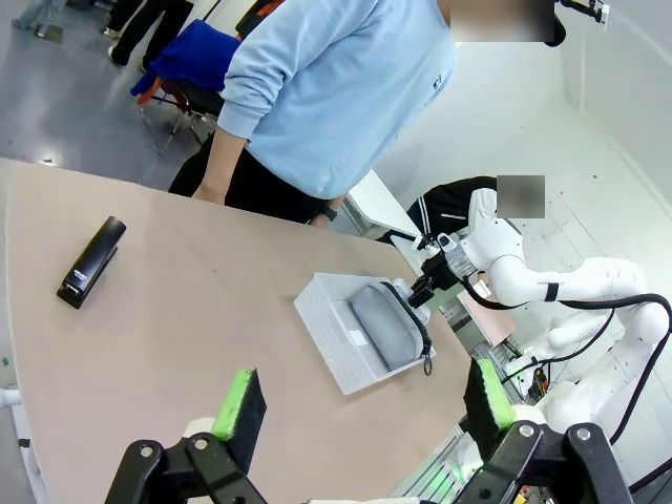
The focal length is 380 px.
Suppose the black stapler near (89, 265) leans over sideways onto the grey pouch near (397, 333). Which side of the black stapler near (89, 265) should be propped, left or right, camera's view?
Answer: right
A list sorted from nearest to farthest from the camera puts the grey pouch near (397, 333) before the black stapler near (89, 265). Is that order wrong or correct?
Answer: wrong
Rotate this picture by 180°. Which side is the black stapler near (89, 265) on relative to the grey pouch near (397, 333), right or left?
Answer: right
